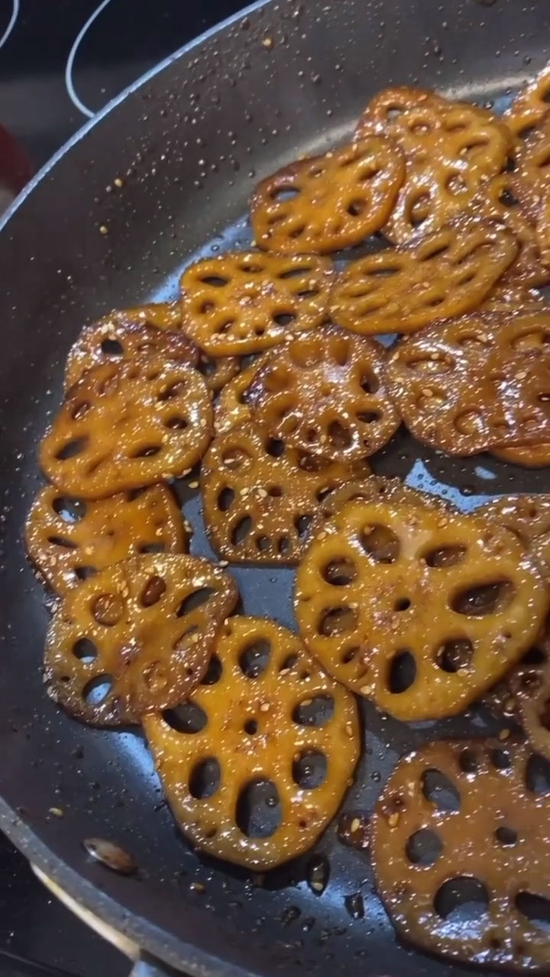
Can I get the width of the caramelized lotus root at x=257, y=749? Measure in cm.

about 6.0 cm

